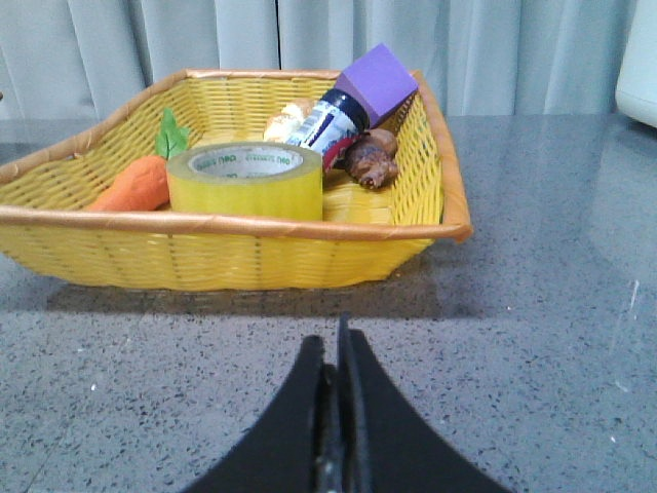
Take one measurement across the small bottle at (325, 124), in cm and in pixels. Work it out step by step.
Real span ≈ 4.2 cm
Edges: (311, 113), (349, 144)
Span in the image = √((349 − 311)² + (144 − 113)²) = 49 px
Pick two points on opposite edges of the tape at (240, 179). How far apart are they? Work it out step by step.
Real span ≈ 10.3 cm
Edges: (168, 172), (321, 183)
Span in the image = √((321 − 168)² + (183 − 172)²) = 153 px
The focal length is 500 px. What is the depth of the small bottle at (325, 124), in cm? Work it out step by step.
Depth = focal length × real span / span in the image = 500 × 4.2 / 49 = 42.9 cm
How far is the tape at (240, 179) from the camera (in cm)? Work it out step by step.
Depth = focal length × real span / span in the image = 500 × 10.3 / 153 = 33.7 cm
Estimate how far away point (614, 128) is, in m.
0.647
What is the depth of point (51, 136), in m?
0.682
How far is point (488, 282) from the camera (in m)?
0.311
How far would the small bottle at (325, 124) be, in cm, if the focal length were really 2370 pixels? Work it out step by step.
Depth = focal length × real span / span in the image = 2370 × 4.2 / 49 = 203.1 cm
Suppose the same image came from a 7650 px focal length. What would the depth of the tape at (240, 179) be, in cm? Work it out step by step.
Depth = focal length × real span / span in the image = 7650 × 10.3 / 153 = 515.0 cm
